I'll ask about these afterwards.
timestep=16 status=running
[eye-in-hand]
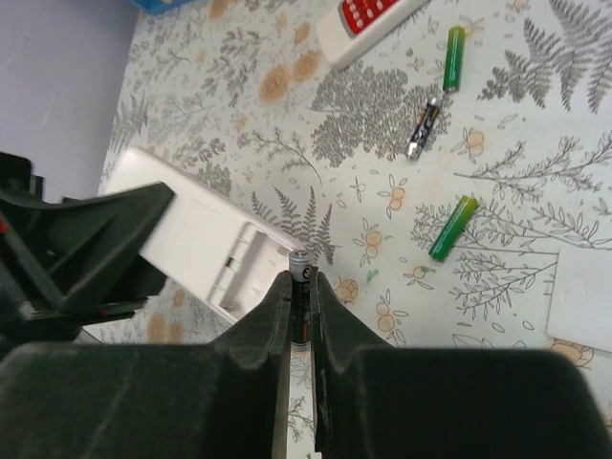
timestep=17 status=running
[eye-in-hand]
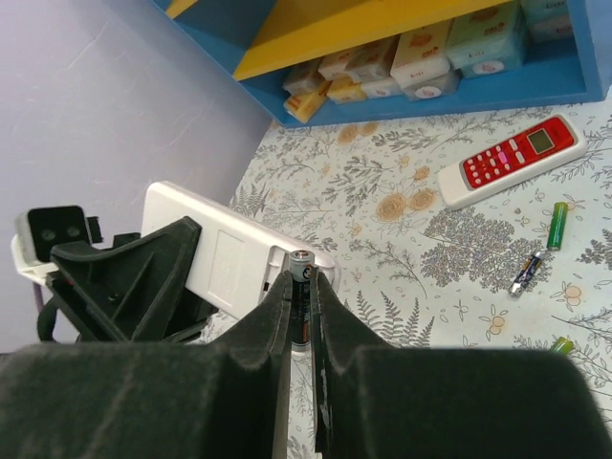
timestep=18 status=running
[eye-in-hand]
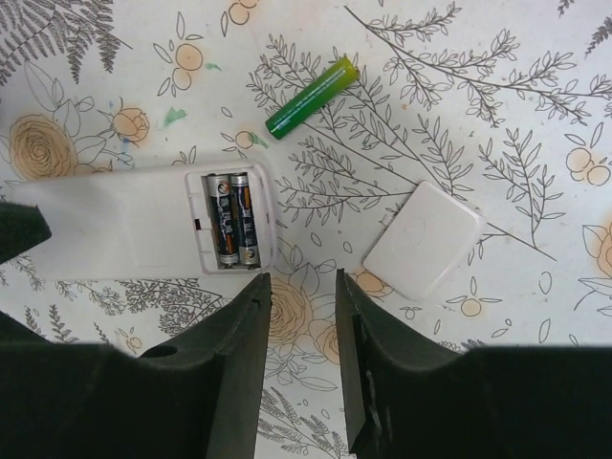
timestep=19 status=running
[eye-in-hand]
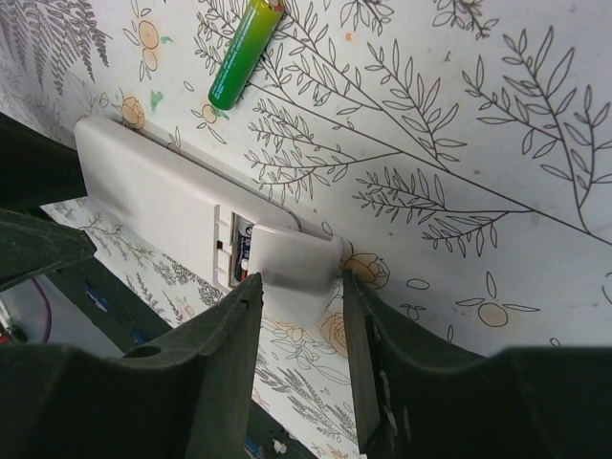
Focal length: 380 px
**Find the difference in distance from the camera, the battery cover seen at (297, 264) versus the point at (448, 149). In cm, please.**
~3.9 centimeters

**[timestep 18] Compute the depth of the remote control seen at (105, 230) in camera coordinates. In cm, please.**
~18.0 centimeters

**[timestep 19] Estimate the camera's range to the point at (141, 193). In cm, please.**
~17.7 centimeters

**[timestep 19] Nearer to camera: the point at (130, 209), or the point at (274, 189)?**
the point at (274, 189)

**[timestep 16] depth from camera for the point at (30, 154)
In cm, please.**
~56.4 centimeters

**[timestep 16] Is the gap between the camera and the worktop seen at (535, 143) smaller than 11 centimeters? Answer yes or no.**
no

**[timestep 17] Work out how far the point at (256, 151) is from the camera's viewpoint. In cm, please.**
~76.4 centimeters

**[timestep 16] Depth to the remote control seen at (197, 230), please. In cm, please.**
~19.7 centimeters

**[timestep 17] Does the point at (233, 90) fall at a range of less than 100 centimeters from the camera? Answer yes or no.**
yes

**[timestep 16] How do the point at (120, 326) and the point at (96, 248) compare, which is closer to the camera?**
the point at (96, 248)

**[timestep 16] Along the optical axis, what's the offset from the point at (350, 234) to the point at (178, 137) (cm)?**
~18.7 centimeters

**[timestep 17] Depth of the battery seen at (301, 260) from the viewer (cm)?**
~14.0 centimeters

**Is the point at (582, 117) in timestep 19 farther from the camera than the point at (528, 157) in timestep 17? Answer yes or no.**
no

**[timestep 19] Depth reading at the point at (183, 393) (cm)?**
~5.5 centimeters

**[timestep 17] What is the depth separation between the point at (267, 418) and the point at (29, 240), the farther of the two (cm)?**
~20.8 centimeters

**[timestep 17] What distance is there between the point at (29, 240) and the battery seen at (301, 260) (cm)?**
~23.3 centimeters

